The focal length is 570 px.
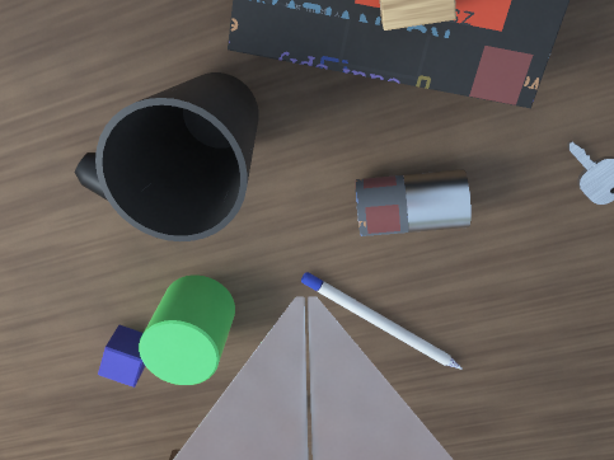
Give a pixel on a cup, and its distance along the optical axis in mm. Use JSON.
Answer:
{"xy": [181, 158], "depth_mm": 311}

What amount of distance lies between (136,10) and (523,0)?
0.644 ft

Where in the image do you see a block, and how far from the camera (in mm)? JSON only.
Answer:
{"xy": [122, 357], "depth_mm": 385}

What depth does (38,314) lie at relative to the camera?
1.341ft

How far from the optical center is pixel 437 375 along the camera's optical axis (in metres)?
0.404

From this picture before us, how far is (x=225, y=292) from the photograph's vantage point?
14.96 inches

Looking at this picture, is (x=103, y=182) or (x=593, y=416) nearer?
(x=103, y=182)

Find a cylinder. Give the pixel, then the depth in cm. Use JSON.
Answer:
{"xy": [188, 331], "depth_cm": 33.8}

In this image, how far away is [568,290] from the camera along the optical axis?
36.4 cm

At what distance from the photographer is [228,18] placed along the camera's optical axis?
304 millimetres

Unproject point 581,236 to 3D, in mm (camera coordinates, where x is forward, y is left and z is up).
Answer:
(347, -165, -4)

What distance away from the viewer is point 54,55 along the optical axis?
32.1 cm

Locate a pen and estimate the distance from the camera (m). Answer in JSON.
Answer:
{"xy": [378, 319], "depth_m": 0.378}

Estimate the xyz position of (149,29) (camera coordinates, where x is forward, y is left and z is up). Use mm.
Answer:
(310, 87, 110)

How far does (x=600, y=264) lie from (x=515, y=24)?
17.4 centimetres

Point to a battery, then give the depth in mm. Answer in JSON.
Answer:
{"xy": [413, 202], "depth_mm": 311}

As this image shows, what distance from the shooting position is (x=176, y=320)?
33.6 cm

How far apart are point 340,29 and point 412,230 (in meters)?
0.119

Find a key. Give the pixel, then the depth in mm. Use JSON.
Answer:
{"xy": [601, 177], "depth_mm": 325}

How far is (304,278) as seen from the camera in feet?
1.207

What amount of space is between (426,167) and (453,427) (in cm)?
20.5
